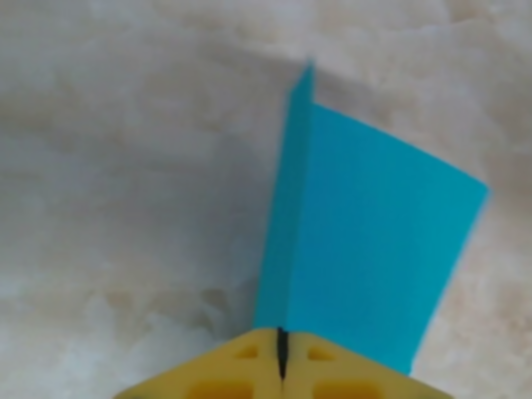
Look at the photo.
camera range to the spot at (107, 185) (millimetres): 168
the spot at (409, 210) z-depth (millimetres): 217
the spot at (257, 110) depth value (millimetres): 192
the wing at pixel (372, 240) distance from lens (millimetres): 208
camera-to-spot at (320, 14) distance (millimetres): 205
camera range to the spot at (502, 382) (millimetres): 235
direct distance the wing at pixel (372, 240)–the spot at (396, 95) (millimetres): 74
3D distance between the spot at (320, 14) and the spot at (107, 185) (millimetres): 123
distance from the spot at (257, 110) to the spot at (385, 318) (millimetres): 114
